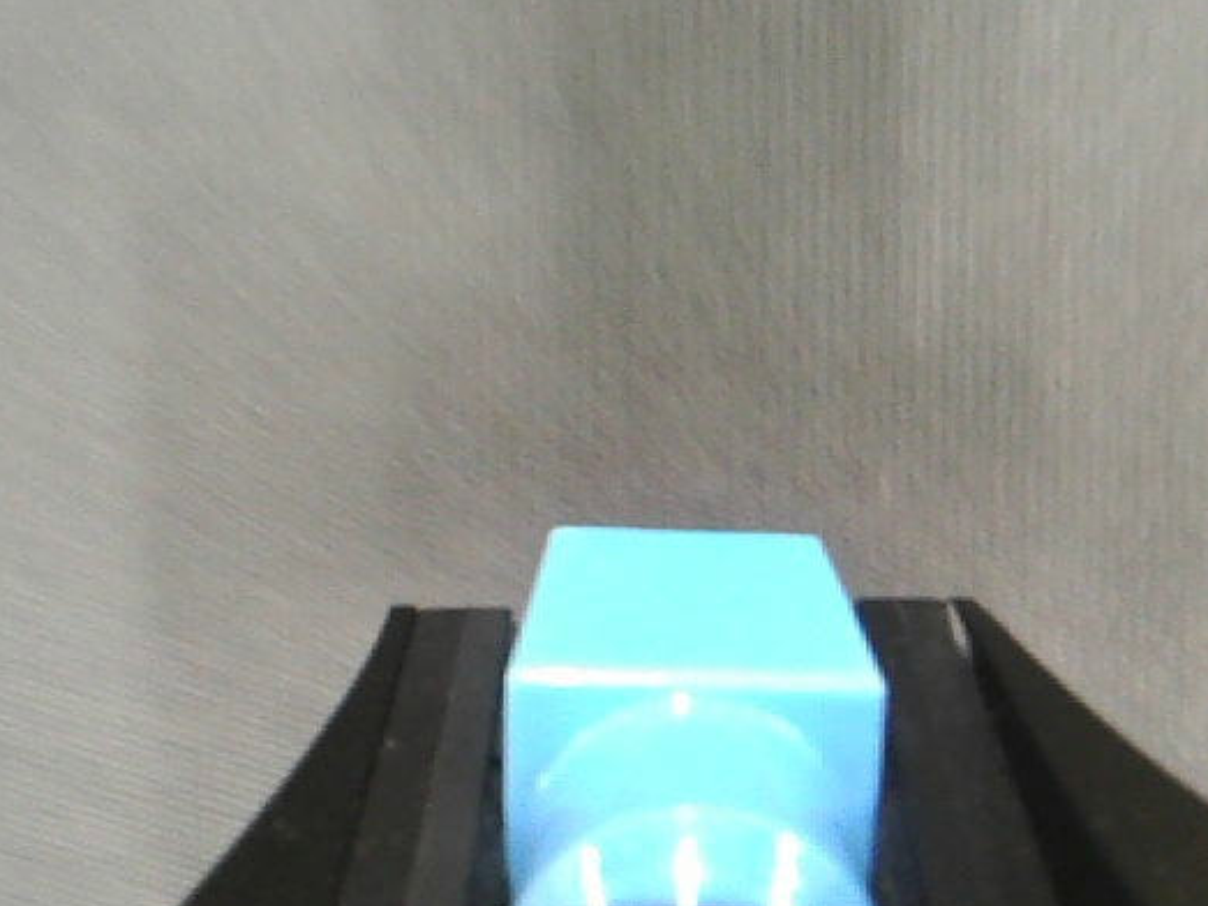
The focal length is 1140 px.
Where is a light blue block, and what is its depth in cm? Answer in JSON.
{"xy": [680, 613], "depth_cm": 10.0}
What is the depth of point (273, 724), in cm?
17.2
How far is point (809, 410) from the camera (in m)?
0.170
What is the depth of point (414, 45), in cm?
17.1
